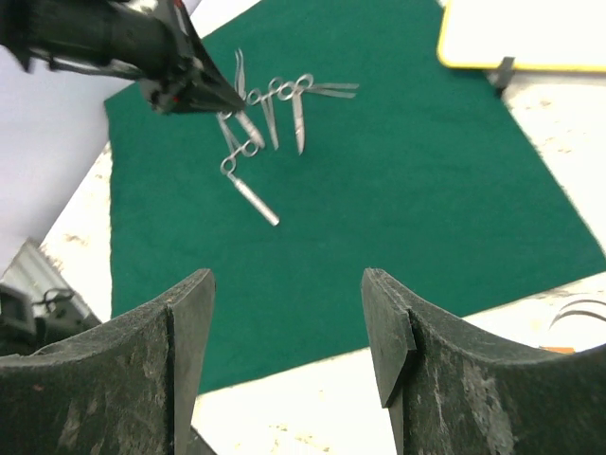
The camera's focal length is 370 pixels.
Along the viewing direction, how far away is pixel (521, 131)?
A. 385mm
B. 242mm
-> A
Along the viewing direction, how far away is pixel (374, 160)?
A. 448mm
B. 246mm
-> A
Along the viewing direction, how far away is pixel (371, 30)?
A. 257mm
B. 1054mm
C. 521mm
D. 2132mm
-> C
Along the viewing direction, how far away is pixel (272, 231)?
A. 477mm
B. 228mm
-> A
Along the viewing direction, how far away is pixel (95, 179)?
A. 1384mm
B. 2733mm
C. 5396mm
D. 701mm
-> D
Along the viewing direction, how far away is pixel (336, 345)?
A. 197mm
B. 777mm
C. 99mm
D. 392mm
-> D
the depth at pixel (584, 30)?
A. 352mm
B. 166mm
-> A
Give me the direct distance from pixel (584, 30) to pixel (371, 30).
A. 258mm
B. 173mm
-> A
